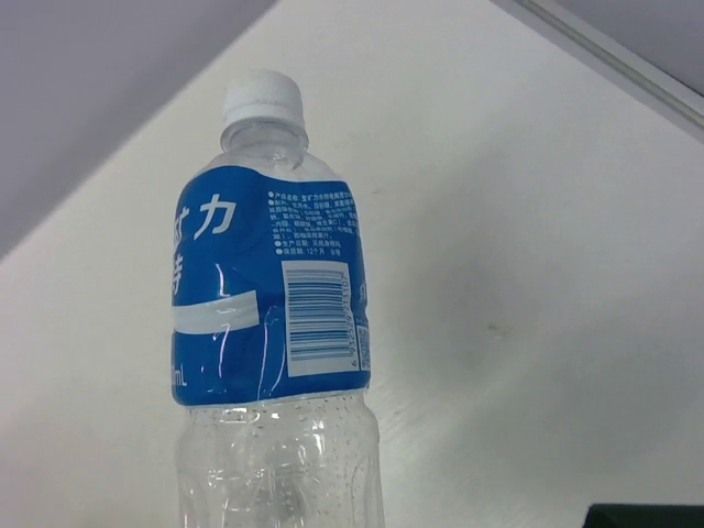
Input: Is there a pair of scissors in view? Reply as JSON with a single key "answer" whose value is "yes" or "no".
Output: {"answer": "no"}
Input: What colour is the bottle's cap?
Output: White
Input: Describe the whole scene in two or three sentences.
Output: A clear plastic drink bottle with a printed label and a barcode rests on a plain pale surface. Grey areas border the surface at the upper corners, and part of a dark object shows at the bottom right corner.
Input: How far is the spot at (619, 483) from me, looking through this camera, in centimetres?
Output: 30.9 cm.
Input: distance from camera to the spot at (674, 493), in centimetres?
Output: 29.5 cm.
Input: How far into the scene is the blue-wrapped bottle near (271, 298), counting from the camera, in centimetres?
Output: 11.3 cm.
